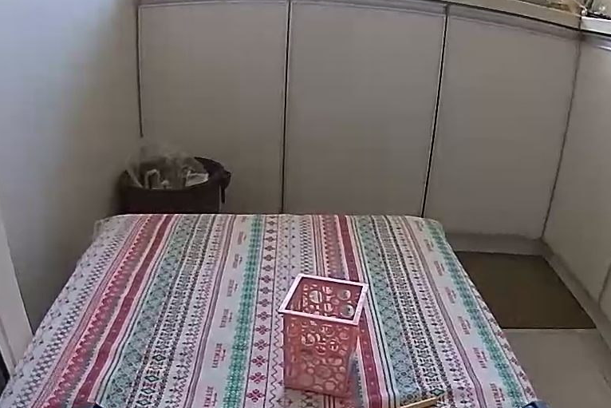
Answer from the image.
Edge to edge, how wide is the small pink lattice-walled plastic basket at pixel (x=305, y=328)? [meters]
0.074
